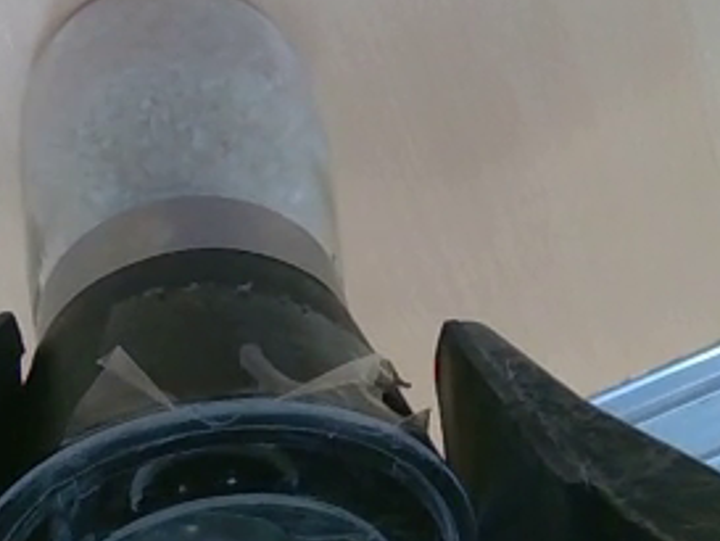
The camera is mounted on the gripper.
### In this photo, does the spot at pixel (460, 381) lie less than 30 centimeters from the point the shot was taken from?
yes

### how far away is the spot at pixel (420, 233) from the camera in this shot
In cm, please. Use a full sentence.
From the viewpoint of this photo, the spot at pixel (420, 233) is 25.8 centimeters away.

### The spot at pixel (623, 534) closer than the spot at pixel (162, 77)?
yes

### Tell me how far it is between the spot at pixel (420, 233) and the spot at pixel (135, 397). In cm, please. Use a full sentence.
The real-world distance between the spot at pixel (420, 233) and the spot at pixel (135, 397) is approximately 15.5 centimeters.

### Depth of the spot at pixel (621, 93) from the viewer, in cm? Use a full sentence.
Measured from the camera, the spot at pixel (621, 93) is 24.6 centimeters away.

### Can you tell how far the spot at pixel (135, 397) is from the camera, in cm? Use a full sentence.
From the lens, the spot at pixel (135, 397) is about 11.0 centimeters away.

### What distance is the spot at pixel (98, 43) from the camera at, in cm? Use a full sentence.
The camera depth at the spot at pixel (98, 43) is 18.9 centimeters.

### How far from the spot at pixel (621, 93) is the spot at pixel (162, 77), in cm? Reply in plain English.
Straight-line distance, the spot at pixel (162, 77) to the spot at pixel (621, 93): 11.9 centimeters.

